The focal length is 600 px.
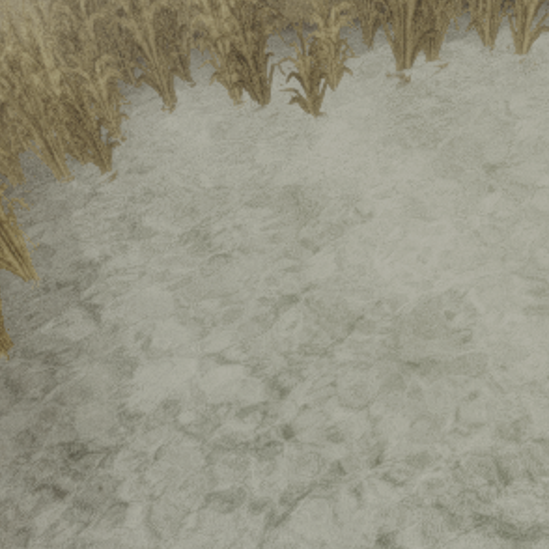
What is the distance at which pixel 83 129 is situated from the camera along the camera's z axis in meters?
7.66

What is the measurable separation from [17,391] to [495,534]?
4.27m

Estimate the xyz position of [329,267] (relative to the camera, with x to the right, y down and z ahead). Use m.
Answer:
(0.57, -0.03, 6.15)

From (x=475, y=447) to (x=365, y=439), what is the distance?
85 centimetres

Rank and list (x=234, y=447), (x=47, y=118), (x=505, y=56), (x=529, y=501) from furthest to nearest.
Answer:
(x=505, y=56)
(x=47, y=118)
(x=234, y=447)
(x=529, y=501)

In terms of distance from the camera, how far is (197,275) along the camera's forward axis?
6.39 meters

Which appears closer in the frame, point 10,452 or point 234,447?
point 234,447

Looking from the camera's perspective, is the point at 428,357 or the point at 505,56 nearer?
the point at 428,357

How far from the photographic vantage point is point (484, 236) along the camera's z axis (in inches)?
241

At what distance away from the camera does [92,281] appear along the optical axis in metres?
6.57

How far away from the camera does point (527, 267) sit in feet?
18.7

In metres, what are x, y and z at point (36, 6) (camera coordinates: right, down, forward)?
(-3.21, -3.54, 9.02)

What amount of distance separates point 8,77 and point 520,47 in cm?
629

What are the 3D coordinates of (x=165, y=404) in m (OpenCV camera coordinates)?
(-0.94, 1.15, 5.12)

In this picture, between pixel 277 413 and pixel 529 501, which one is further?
pixel 277 413

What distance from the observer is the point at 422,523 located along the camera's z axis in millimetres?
3950

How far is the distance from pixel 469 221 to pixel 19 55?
17.0 feet

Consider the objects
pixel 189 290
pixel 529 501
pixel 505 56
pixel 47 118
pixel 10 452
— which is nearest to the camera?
pixel 529 501

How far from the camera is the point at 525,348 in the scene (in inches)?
196

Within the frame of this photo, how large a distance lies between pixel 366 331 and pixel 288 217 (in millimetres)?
1986

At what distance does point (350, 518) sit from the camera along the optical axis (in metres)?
4.06

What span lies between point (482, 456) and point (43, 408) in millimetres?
3753

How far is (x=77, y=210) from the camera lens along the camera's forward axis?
7650 millimetres
